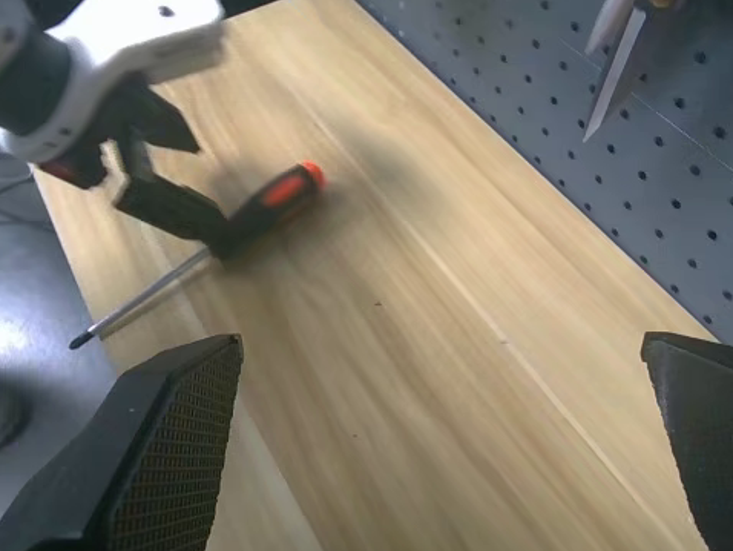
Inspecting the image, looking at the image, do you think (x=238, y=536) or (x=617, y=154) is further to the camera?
(x=617, y=154)

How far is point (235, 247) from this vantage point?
364 millimetres

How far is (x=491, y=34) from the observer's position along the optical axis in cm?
37.2

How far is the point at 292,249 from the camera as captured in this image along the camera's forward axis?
1.202 ft

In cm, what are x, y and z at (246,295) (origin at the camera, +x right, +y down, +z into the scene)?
(-6.9, 1.2, 35.0)

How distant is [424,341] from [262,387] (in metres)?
0.089

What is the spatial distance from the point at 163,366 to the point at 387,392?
0.236m

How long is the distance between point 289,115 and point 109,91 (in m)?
0.178

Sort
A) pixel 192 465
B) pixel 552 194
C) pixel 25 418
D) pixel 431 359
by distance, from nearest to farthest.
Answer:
pixel 192 465
pixel 431 359
pixel 552 194
pixel 25 418

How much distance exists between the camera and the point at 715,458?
0.080m

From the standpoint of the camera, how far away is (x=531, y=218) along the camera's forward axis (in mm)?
368

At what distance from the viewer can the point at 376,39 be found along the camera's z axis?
48.5cm

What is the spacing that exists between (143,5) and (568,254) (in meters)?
0.255

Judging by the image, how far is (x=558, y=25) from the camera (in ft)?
1.039

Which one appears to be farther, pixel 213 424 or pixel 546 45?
pixel 546 45

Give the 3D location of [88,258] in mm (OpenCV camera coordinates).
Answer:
(-171, -10, 374)

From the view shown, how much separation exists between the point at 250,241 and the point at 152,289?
0.207 feet

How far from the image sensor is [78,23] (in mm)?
269

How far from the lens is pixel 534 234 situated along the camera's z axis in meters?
0.362

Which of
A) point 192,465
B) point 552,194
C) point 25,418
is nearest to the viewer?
point 192,465

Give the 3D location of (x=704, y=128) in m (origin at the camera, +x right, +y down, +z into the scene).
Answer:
(0.150, -0.066, 0.265)

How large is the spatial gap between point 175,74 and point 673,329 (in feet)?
0.930

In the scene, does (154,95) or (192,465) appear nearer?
(192,465)
